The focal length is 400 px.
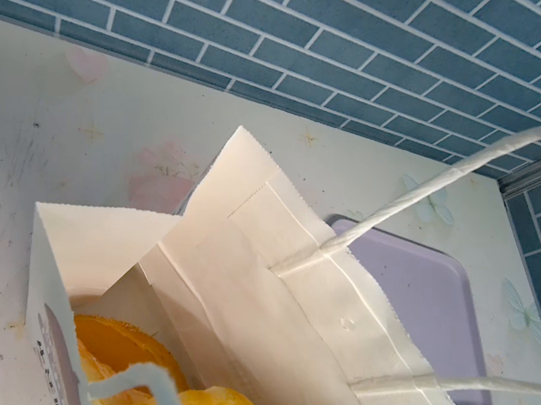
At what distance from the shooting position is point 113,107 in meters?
0.495

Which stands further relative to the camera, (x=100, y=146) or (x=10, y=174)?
(x=100, y=146)

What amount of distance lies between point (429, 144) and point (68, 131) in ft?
2.136

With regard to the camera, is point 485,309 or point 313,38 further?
point 485,309

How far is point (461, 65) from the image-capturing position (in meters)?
0.670

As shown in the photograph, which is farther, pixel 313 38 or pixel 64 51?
pixel 313 38

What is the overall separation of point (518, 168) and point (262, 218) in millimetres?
853

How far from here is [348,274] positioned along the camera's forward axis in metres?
0.188

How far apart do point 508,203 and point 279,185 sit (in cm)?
84.7

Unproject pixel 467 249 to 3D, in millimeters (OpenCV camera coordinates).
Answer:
(355, 85, 816)

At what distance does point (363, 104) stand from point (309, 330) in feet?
1.836

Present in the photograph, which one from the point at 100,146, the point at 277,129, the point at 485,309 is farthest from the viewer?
the point at 485,309

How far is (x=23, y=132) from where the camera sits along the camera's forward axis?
1.363 feet

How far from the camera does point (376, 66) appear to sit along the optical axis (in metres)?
0.645

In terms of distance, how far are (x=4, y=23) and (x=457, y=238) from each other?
79.7cm

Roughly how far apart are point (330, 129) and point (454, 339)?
0.375m

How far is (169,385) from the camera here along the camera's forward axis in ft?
0.313

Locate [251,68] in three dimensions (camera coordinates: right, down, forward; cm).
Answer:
(-3.4, -18.5, 61.4)

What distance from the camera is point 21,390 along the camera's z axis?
32.4 centimetres

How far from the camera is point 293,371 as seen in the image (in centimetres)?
22.6

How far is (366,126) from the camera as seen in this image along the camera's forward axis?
2.486 feet

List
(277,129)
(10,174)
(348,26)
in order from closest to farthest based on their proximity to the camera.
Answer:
1. (10,174)
2. (348,26)
3. (277,129)

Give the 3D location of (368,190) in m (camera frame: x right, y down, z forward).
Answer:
(0.159, -0.016, 0.729)
